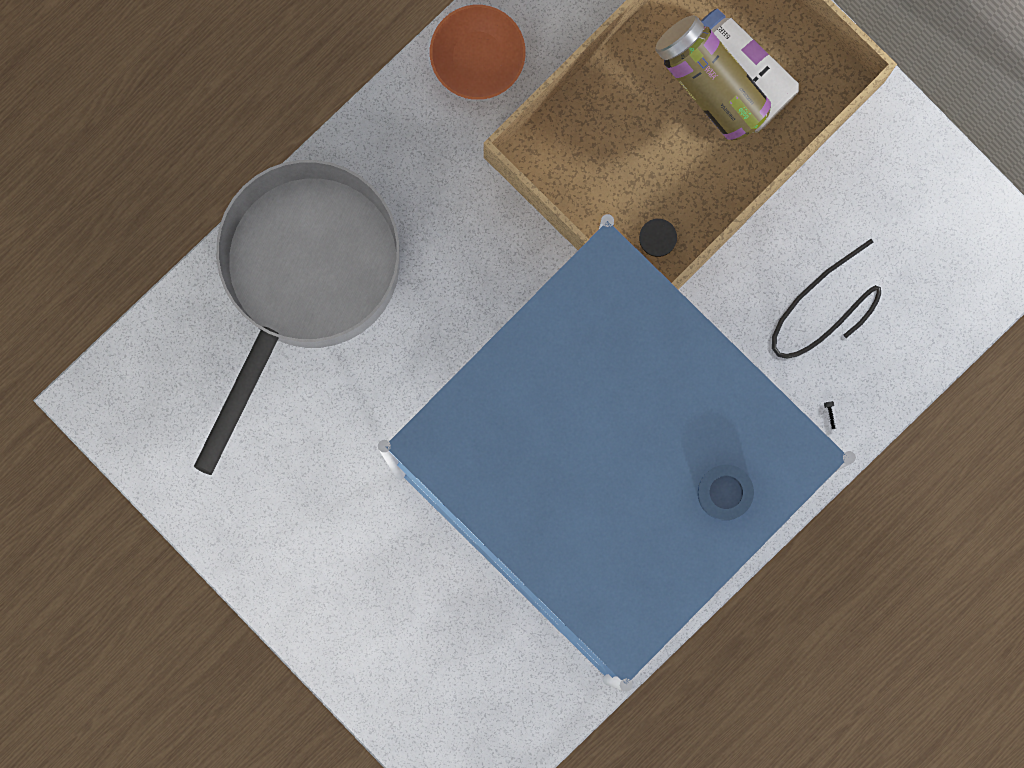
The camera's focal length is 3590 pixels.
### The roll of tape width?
Roughly 0.05 m.

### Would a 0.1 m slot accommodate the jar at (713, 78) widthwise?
Yep.

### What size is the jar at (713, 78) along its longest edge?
I make the jar at (713, 78) about 0.14 m.

